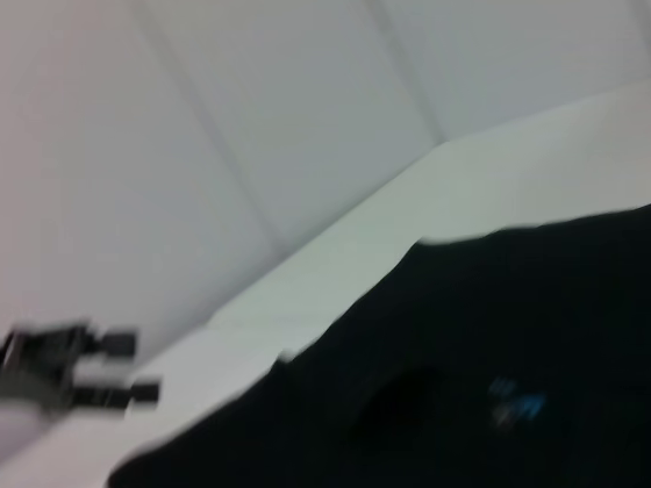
Between point x=341, y=222 and point x=126, y=278, the one that lies farther from the camera is point x=341, y=222.
The camera's distance to point x=47, y=472 comes out to 0.677 meters.
As far as I can tell, point x=603, y=474 is 0.322 meters from the camera.
Between point x=34, y=429 and point x=294, y=200, the nearer to the camera turns out to be point x=34, y=429.
